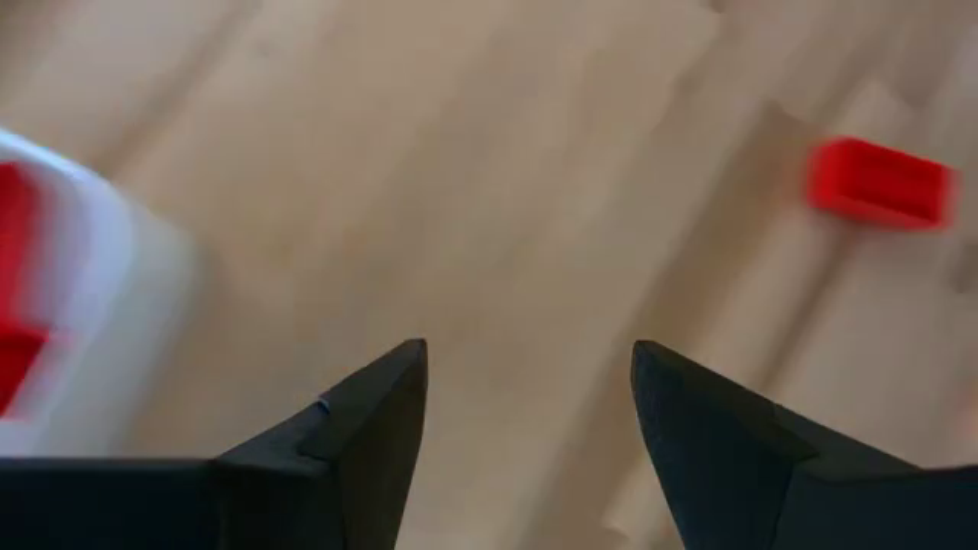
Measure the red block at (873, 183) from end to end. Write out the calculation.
Real span ≈ 6.8 cm
Endpoints: (810, 168), (947, 202)
Apparent span = √((947 - 810)² + (202 - 168)²) = 141 px
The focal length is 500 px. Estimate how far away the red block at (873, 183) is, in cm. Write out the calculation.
Depth = focal length · real span / apparent span = 500 · 6.8 / 141 = 24.1 cm
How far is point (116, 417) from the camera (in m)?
0.20
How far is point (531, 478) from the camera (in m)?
0.24
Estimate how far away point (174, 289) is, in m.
0.21
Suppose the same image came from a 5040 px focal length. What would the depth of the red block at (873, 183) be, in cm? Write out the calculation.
Depth = focal length · real span / apparent span = 5040 · 6.8 / 141 = 243.1 cm
